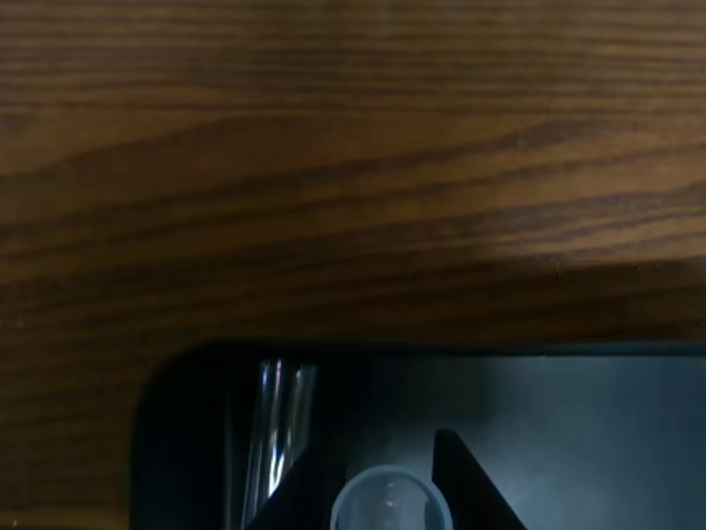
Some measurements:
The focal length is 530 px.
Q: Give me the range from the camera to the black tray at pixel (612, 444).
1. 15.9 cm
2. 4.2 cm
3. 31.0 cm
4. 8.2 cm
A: 1
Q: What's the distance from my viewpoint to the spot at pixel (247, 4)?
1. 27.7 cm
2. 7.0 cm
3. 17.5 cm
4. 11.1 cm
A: 3
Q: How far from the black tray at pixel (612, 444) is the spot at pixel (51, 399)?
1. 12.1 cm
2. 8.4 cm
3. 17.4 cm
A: 3
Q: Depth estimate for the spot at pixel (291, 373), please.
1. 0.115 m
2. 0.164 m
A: 2
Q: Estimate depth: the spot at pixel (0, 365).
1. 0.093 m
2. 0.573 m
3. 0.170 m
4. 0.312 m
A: 3
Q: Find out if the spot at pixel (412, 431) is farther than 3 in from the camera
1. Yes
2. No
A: 1
